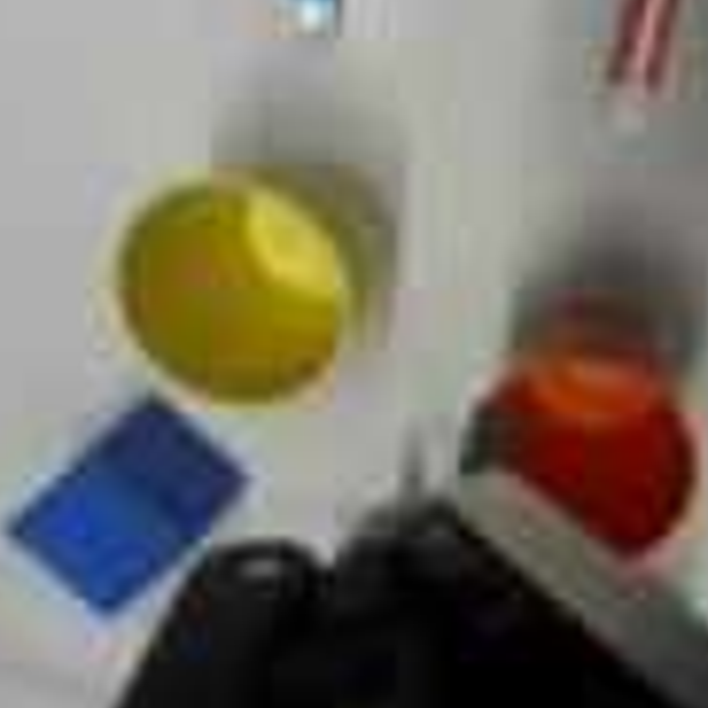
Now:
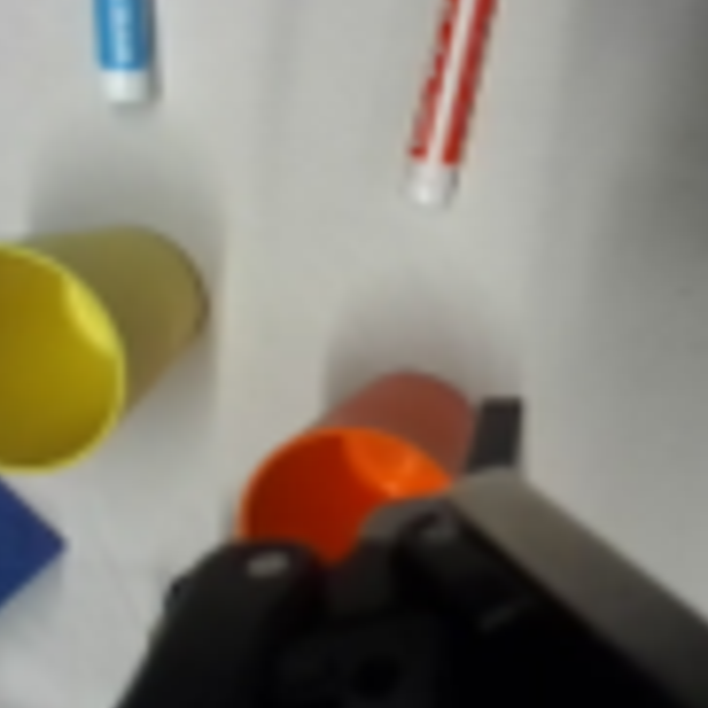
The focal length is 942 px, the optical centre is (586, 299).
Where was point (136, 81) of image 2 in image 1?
[324, 10]
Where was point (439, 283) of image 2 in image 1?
[628, 212]
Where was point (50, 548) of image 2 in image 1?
[232, 484]
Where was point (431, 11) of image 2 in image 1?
out of view
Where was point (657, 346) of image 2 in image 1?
out of view
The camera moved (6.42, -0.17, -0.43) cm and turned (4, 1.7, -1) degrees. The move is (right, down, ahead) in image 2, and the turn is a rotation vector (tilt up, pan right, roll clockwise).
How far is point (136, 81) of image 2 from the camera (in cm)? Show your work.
In image 1: (324, 10)
Lens distortion: small
Corrected for the turn = (324, 10) rotated by (-4, -1.7, 1) degrees = (303, 74)
Disparity in x = 303 - 136 = 167 px
Pixels from centre = 303 - 586 = -283 px
Depth = (focal length * move right - pixels from centre * move ahead) / disparity = (942 * 6.42 - (-283) * (-0.43)) / 167 = (6047.64 - 121.69) / 167 = 5925.95 / 167 = 35.5 cm
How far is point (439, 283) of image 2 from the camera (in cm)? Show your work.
In image 1: (628, 212)
Lens distortion: small
Corrected for the turn = (628, 212) rotated by (-4, -1.7, 1) degrees = (601, 279)
Disparity in x = 601 - 439 = 162 px
Pixels from centre = 601 - 586 = 15 px
Depth = (focal length * move right - pixels from centre * move ahead) / disparity = (942 * 6.42 - 15 * (-0.43)) / 162 = (6047.64 - (-6.45)) / 162 = 6054.09 / 162 = 37.4 cm
